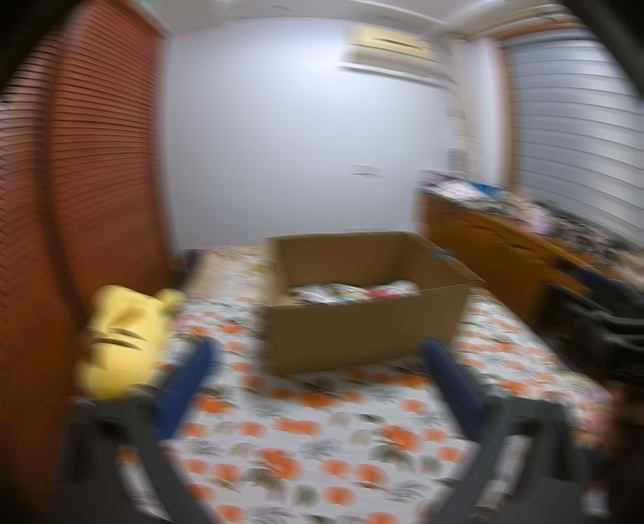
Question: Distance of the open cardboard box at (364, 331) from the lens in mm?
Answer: 298 mm

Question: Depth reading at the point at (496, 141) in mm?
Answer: 1492 mm

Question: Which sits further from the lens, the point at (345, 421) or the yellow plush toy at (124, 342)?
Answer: the yellow plush toy at (124, 342)

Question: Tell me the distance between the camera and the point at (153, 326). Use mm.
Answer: 543 mm

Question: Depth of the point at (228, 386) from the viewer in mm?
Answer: 296 mm

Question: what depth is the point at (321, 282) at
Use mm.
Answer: 520 mm

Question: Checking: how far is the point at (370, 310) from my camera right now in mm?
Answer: 283 mm

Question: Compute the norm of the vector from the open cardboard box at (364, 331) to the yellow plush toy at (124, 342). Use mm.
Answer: 520 mm

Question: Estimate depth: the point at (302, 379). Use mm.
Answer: 316 mm

